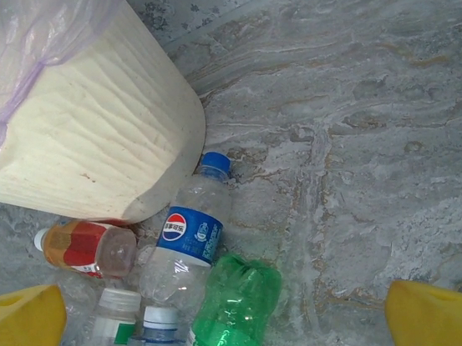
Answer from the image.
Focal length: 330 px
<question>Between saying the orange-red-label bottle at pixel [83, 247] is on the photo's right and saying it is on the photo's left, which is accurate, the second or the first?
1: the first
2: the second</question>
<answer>2</answer>
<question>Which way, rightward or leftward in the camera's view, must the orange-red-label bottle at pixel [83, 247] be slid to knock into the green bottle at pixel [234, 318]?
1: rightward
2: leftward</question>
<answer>1</answer>
